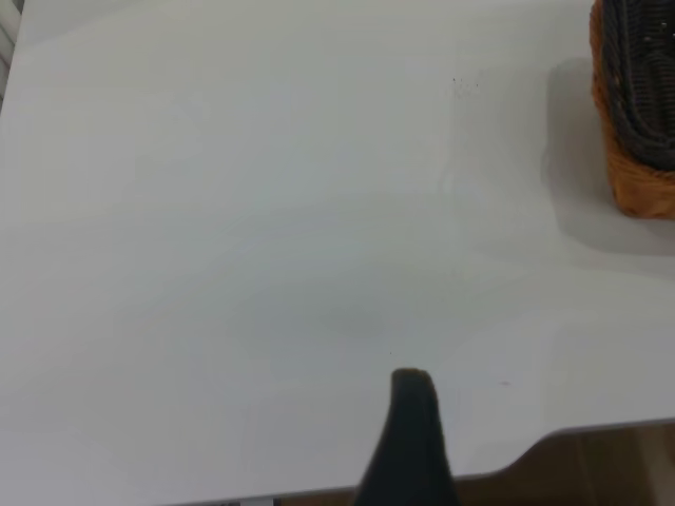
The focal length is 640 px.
point [321, 39] distance to camera: 64cm
point [468, 466] or point [645, 18] farther away: Point [645, 18]
farther one between point [495, 23] and point [447, 324]: Point [495, 23]
sensor-to-point [437, 479] distance: 9cm
point [262, 431] camera depth: 47cm
measured distance point [262, 431] to point [447, 324]: 16cm
